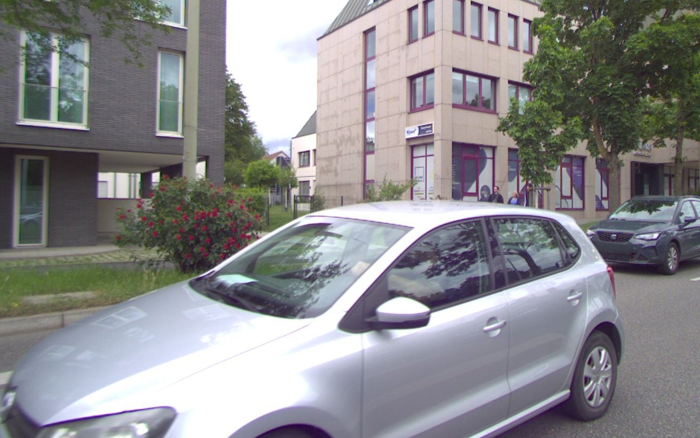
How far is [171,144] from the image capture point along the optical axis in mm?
17071

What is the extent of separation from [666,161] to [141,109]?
1249 inches

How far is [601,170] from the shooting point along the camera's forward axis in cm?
3002

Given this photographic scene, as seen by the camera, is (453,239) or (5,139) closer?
(453,239)

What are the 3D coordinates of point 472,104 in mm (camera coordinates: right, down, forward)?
(5892, -5245, 24394)

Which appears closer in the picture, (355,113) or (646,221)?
(646,221)

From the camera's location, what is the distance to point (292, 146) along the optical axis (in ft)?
204

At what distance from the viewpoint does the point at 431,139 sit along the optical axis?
24109mm

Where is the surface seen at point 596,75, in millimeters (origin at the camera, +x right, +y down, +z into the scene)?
(8212, -4557, 16658)

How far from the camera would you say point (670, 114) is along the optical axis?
2354 cm

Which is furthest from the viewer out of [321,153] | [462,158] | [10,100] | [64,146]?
[321,153]

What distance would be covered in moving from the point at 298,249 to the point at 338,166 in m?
27.6

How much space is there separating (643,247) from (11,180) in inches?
668

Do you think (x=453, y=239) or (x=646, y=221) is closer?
(x=453, y=239)

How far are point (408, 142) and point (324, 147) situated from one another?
27.3 feet

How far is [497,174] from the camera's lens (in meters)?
25.2

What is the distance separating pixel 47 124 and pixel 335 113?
17903mm

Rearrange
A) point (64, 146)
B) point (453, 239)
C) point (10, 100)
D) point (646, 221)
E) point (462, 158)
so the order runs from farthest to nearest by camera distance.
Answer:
1. point (462, 158)
2. point (64, 146)
3. point (10, 100)
4. point (646, 221)
5. point (453, 239)

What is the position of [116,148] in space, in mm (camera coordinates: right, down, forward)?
(-7111, -2072, 16556)

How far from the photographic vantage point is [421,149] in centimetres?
2501

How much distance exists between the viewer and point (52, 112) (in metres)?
15.6

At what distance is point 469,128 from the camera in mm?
24012

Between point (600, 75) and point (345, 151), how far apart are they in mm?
16162
